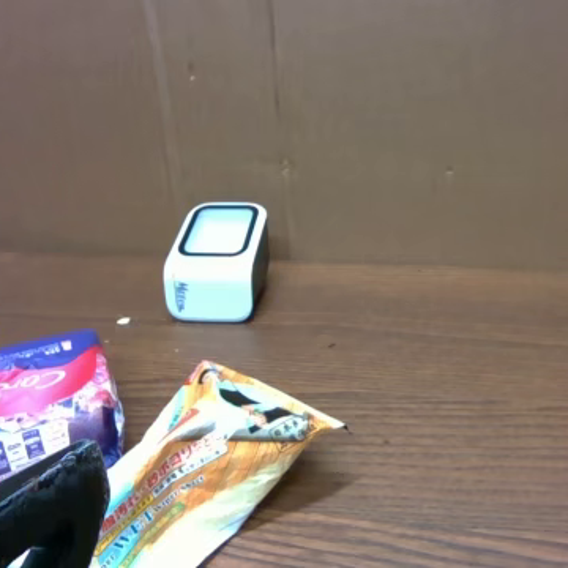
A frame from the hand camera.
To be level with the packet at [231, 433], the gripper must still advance 16.1 cm.
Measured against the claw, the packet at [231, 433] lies left.
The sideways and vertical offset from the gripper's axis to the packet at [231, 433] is 7.0 cm left and 13.1 cm down.
